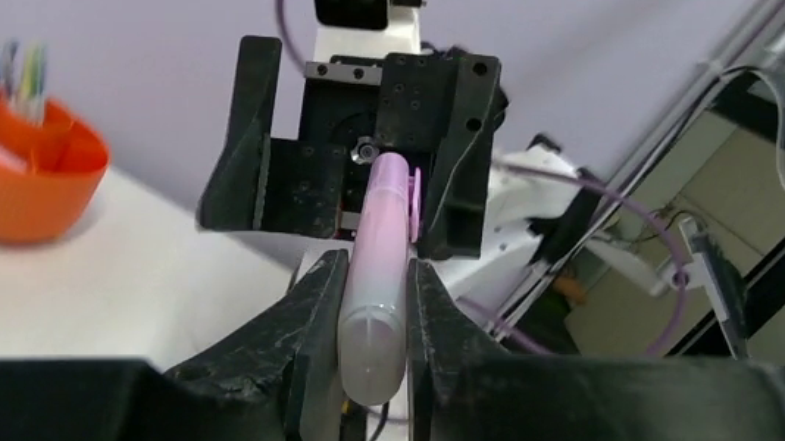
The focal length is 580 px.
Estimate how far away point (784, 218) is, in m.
3.68
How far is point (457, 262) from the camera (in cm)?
58.0
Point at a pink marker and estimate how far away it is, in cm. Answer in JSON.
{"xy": [372, 322], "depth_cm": 11.3}
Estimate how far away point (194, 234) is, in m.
0.74
